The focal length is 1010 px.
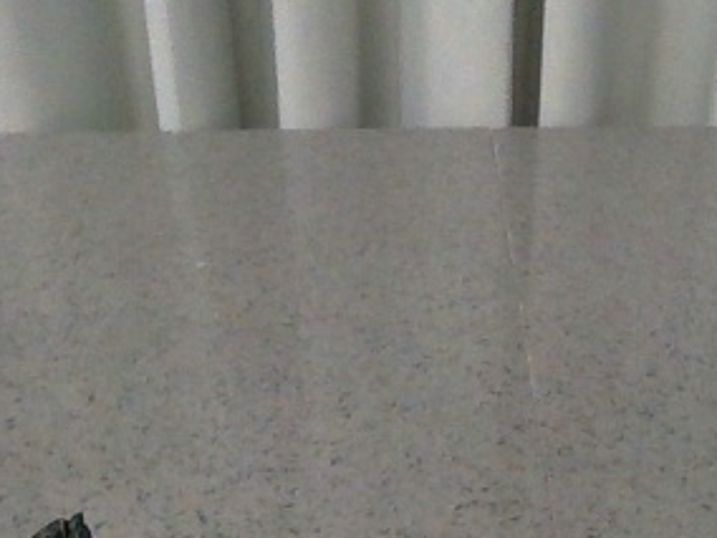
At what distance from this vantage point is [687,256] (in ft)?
1.689

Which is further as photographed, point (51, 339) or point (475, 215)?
point (475, 215)

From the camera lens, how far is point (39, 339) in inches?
17.97

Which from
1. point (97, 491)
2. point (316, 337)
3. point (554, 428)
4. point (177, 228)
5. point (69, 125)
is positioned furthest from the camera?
point (69, 125)

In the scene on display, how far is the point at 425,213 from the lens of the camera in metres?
0.570

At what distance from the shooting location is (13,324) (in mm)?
469

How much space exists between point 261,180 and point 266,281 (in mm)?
133

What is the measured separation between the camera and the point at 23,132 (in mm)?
727

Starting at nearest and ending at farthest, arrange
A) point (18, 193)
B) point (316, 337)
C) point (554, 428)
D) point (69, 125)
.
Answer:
point (554, 428) → point (316, 337) → point (18, 193) → point (69, 125)

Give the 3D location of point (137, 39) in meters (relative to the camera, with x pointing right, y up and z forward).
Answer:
(-0.157, 0.163, 0.730)

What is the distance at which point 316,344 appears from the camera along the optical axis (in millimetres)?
445

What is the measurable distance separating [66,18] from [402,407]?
44.5cm

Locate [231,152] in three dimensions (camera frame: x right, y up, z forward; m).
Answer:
(-0.083, 0.075, 0.667)

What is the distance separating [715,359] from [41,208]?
0.383 meters

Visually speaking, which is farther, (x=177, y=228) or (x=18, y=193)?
(x=18, y=193)

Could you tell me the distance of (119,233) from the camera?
556mm

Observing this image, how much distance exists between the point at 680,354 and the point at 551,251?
0.110 meters

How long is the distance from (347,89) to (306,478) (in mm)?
401

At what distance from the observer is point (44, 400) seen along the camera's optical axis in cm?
41.2

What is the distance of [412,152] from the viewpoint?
0.659 metres

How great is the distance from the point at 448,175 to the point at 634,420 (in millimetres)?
265

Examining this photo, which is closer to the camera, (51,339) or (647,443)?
(647,443)

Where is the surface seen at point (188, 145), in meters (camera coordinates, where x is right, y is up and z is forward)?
(-0.114, 0.082, 0.684)
